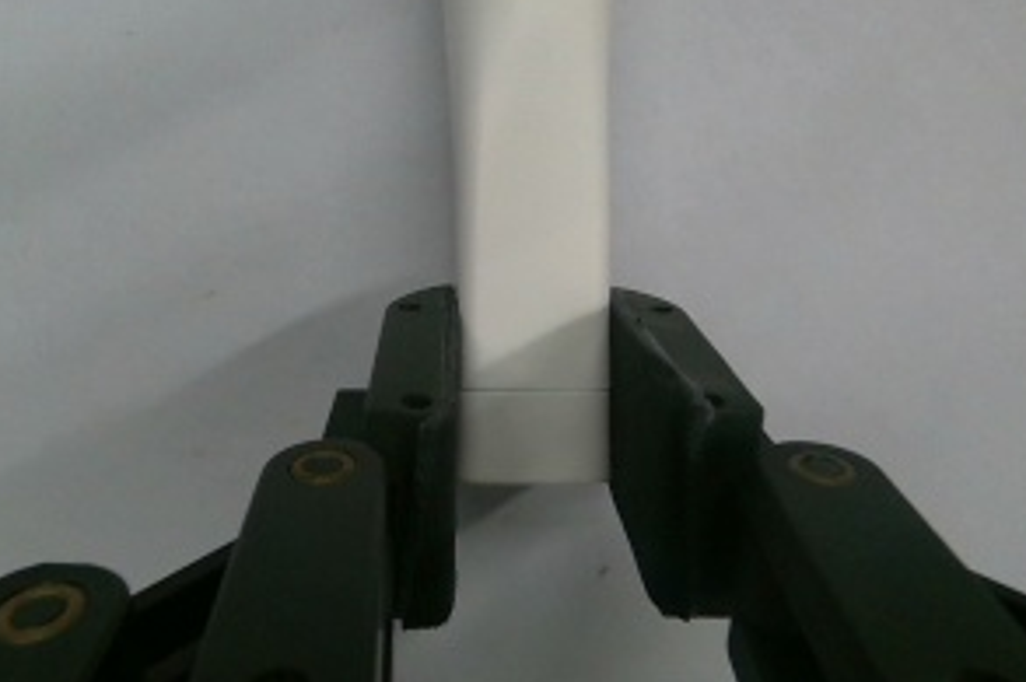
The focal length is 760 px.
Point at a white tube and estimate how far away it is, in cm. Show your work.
Position in the image: (530, 190)
Endpoints: (456, 206), (607, 206)
Size in pixels = 607 − 456 = 151 px
Actual size ≈ 1.9 cm
Depth = focal length × actual size ÷ size in pixels = 760 × 1.9 ÷ 151 = 9.6 cm
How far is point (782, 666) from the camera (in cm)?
7.0
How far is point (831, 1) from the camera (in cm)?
13.1
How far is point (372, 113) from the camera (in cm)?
11.6
